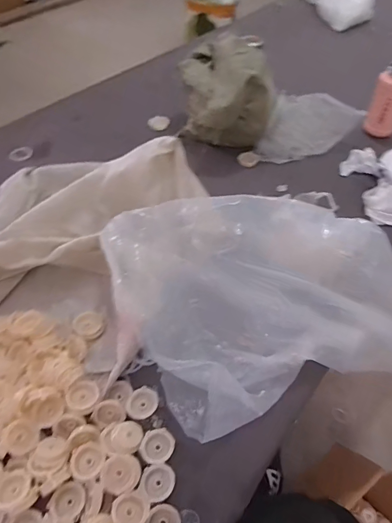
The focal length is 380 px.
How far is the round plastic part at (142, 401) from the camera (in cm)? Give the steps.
Endpoints: (142, 386), (142, 420)
Real size ≈ 6.1 cm
Apparent size = 420 - 386 = 34 px
Depth = focal length * real size / apparent size = 380 * 6.1 / 34 = 68.2 cm
